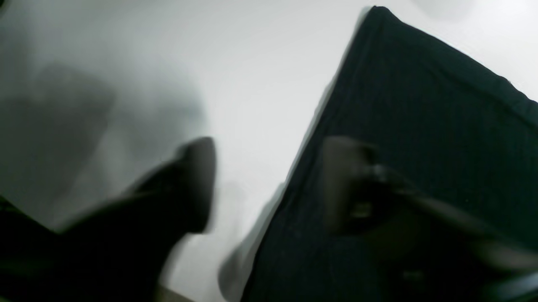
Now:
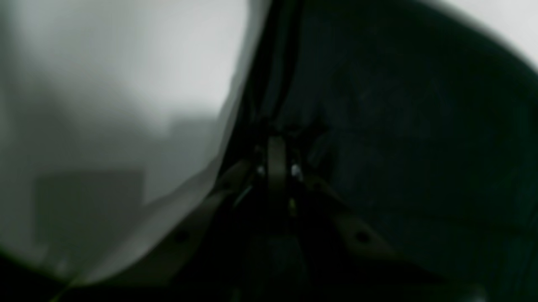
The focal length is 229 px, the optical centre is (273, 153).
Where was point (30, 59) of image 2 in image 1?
[172, 158]
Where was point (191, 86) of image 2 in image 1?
[249, 182]
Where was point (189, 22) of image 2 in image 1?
[255, 149]
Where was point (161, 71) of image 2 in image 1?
[235, 172]
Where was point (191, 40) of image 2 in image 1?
[254, 158]
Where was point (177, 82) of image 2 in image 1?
[242, 178]
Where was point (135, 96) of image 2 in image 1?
[219, 183]
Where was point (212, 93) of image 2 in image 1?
[260, 187]
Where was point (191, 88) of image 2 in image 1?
[249, 183]
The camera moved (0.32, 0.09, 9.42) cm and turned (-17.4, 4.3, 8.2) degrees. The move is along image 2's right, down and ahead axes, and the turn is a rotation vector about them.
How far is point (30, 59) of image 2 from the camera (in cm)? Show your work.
In image 1: (172, 158)
Lens distortion: too large to triangulate
Depth: about 10.8 cm
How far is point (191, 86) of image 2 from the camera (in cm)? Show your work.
In image 1: (249, 182)
Lens distortion: small
Corrected for the turn = (249, 182) rotated by (17.4, -4.3, -8.2) degrees = (231, 116)
Shift in x = 231 - 191 = 40 px
Pixels from centre = 231 - 273 = -42 px
Depth = (focal length * move right - pixels from centre * move ahead) / shift = (229 * 0.32 - (-42) * 9.42) / 40 = (73.28 - (-395.64)) / 40 = 468.92 / 40 = 11.7 cm
